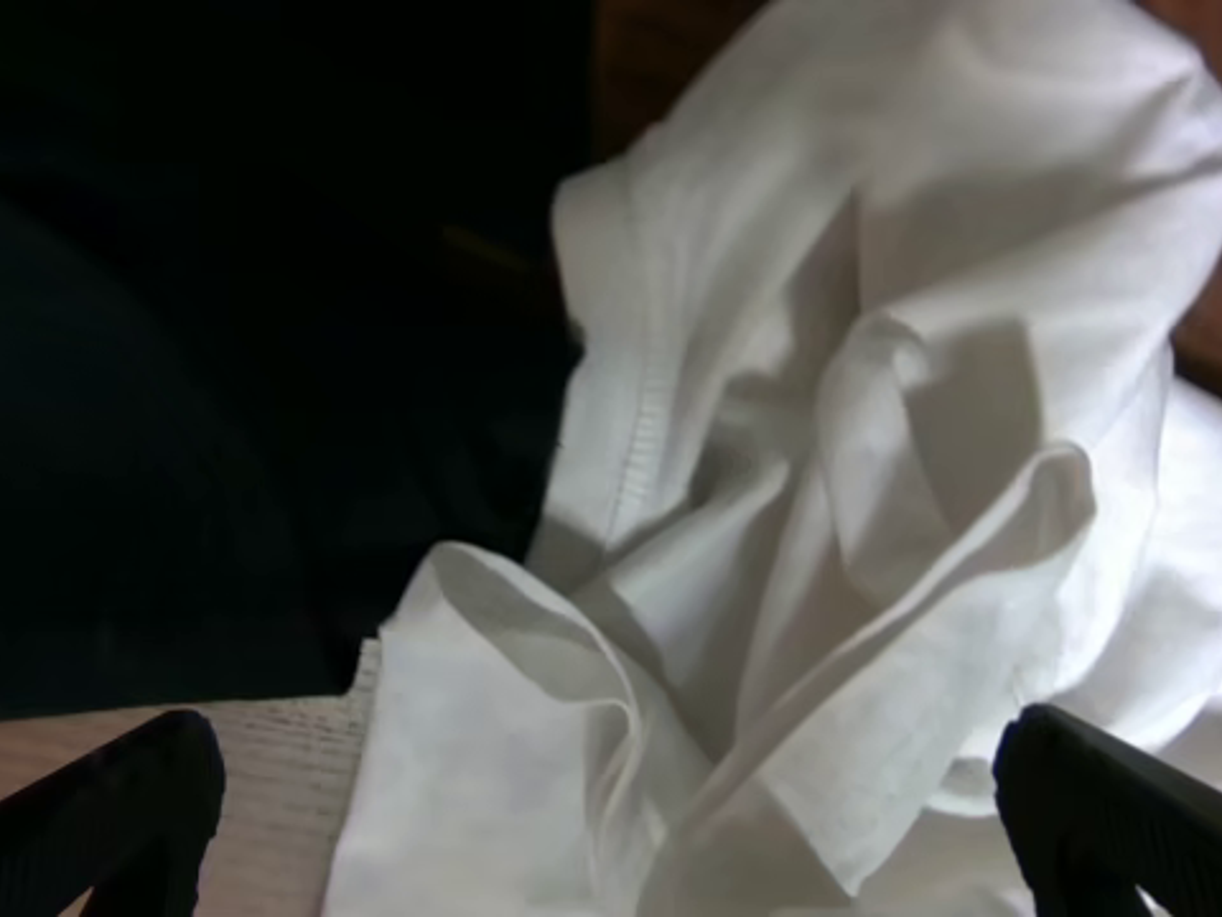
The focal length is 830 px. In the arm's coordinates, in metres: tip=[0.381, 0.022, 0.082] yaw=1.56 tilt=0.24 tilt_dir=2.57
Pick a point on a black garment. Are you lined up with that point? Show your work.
Black garment: pixel (161, 393)
Spot straight below the gripper: (559, 527)
Error right in the image ≈ -0.067 m
Error up in the image ≈ 0.032 m
Image right, in the arm's axes = (cos(yaw), sin(yaw)) = (cos(1.56), sin(1.56)) = (0.011, 1.000)
Image up, in the arm's axes = (-sin(yaw), cos(yaw)) = (-1.000, 0.011)
Move = error right × image right + error up × image up = -0.067 × (0.011, 1.000) + 0.032 × (-1.000, 0.011) = (-0.033, -0.067) m
Target = tip + move = (0.381, 0.022) + (-0.033, -0.067) = (0.348, -0.045) m
Distance to move = √((-0.033)² + (-0.067)²) = 0.075 m
Lined up (within 0.02 m)? 0.075 ≥ 0.02, so no
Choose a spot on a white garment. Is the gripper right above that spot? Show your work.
White garment: pixel (915, 520)
Spot straight below the gripper: (559, 527)
Error right in the image ≈ 0.063 m
Error up in the image ≈ 0.010 m
Image right, in the arm's axes = (cos(yaw), sin(yaw)) = (cos(1.56), sin(1.56)) = (0.011, 1.000)
Image up, in the arm's axes = (-sin(yaw), cos(yaw)) = (-1.000, 0.011)
Move = error right × image right + error up × image up = 0.063 × (0.011, 1.000) + 0.010 × (-1.000, 0.011) = (-0.009, 0.063) m
Target = tip + move = (0.381, 0.022) + (-0.009, 0.063) = (0.372, 0.085) m
Distance to move = √((-0.009)² + 0.063²) = 0.064 m
Lined up (within 0.02 m)? 0.064 ≥ 0.02, so no
